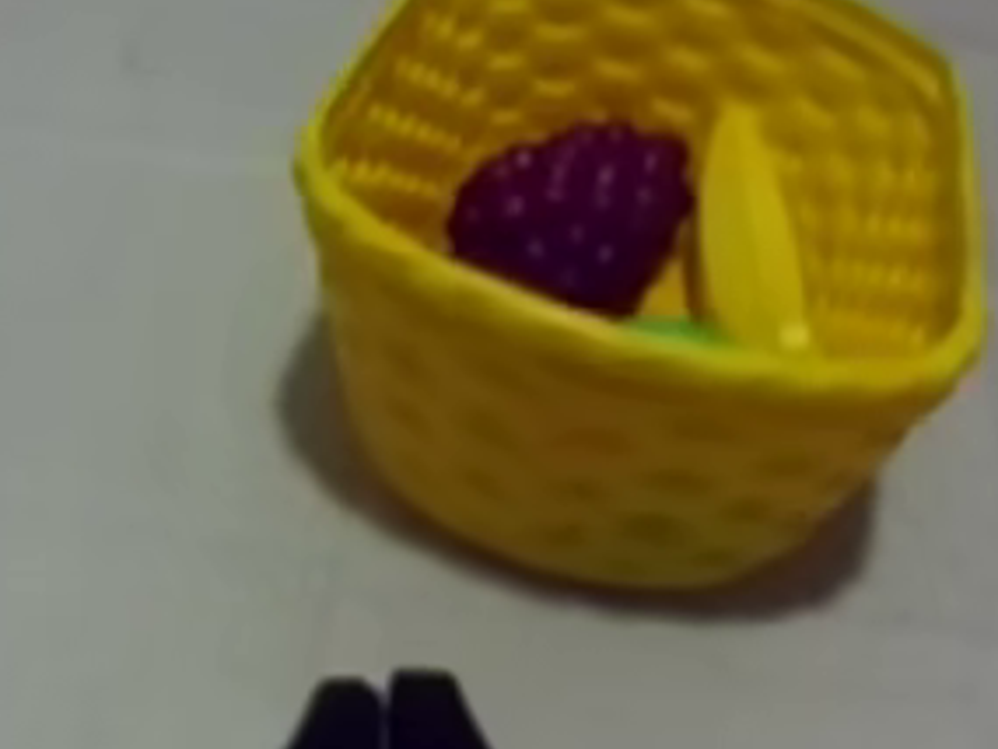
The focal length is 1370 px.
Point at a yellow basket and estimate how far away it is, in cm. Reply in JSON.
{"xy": [621, 432], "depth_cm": 31.1}
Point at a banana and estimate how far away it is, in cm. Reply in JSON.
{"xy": [758, 222], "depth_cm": 44.1}
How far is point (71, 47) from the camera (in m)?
0.527
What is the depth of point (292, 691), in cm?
33.4
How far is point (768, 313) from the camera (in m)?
0.425
